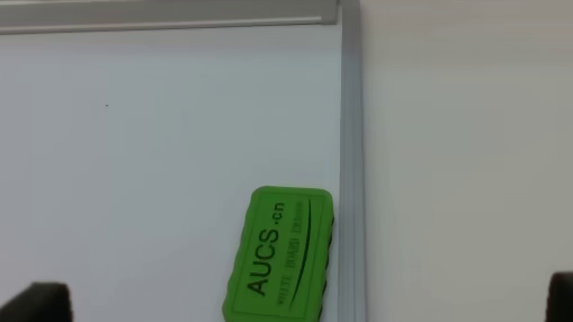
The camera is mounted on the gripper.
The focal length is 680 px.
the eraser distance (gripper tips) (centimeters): 30.6
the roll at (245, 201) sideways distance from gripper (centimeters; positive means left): can't see any roll
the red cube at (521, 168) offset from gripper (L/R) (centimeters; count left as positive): not in frame
